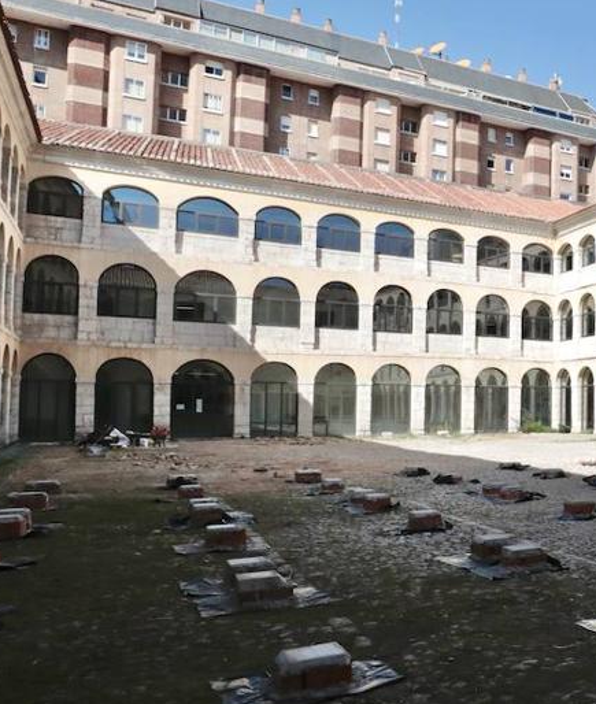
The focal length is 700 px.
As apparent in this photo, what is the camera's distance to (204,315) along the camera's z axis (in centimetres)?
2896

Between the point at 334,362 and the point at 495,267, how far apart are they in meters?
9.67

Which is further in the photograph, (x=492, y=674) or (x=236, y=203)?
(x=236, y=203)

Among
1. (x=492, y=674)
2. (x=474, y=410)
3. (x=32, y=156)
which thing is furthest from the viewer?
(x=474, y=410)

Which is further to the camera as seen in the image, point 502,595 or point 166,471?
point 166,471

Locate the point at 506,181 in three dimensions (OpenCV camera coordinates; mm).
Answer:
(14449, -11798, 48003)

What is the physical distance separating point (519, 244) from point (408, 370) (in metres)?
8.85

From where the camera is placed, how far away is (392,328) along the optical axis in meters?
31.8

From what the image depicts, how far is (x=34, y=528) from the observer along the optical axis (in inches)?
308

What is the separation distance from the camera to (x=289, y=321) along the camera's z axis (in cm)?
3017

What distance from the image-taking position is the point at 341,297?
1222 inches

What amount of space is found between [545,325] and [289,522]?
2935cm

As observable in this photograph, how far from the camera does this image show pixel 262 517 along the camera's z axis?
29.0 ft

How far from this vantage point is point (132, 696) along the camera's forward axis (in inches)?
134

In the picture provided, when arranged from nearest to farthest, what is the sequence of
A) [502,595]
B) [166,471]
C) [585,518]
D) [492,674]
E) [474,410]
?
1. [492,674]
2. [502,595]
3. [585,518]
4. [166,471]
5. [474,410]

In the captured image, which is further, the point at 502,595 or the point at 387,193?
the point at 387,193

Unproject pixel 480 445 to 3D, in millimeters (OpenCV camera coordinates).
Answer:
(6456, 3316, 24299)

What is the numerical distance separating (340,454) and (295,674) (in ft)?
57.7

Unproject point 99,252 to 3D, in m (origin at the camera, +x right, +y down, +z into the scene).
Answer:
(-7.50, -3.77, 27.70)

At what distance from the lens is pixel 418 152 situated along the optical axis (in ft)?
152

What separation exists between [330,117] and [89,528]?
41471 millimetres

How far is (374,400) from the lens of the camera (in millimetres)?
31386

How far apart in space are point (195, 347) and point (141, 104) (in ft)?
63.5
